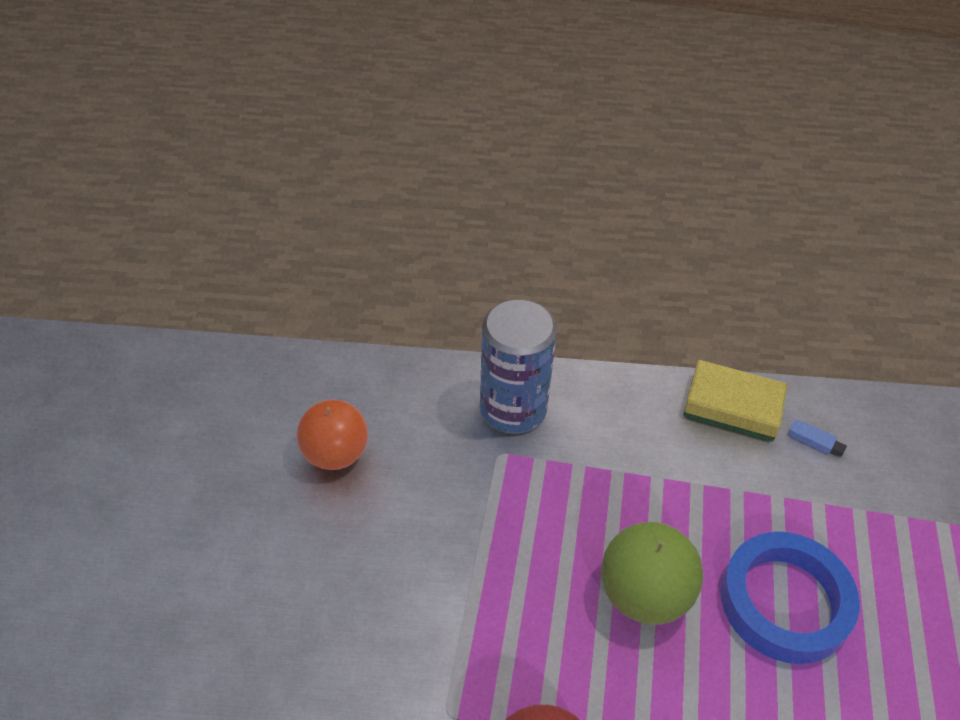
Measured from the camera, pixel <222, 124> is 259 cm away.
Measured from the camera, the plug at pixel <816, 438> is 88 cm away.
Measured from the camera, the can at pixel <516, 365> is 80 cm away.
Measured from the camera, the sponge at pixel <736, 400> is 88 cm away.
